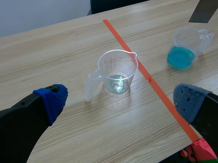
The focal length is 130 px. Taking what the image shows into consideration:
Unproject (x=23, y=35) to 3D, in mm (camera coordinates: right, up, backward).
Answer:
(-340, 189, -517)

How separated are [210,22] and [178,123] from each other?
482 millimetres

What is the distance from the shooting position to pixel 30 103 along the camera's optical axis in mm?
75

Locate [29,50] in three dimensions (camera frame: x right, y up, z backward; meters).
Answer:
(-0.286, 0.123, -0.473)

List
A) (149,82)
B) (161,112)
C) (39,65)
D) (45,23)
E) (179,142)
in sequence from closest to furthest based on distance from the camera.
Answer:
(179,142), (161,112), (149,82), (39,65), (45,23)

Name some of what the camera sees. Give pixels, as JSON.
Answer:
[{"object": "clear beaker", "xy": [117, 69]}, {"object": "blue beaker", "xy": [184, 45]}]

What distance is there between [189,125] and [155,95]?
0.11 metres

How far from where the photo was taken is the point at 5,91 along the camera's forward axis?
38.1cm

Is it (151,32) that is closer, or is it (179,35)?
(179,35)

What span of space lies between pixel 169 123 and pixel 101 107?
171mm

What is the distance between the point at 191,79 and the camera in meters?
0.39

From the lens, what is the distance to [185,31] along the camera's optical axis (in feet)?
1.28

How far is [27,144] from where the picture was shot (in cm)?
7.3

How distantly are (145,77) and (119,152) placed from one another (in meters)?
0.22

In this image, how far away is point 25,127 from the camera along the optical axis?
0.235ft

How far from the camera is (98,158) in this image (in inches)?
11.30

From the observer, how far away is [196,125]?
88 mm

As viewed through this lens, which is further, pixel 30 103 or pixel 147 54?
pixel 147 54
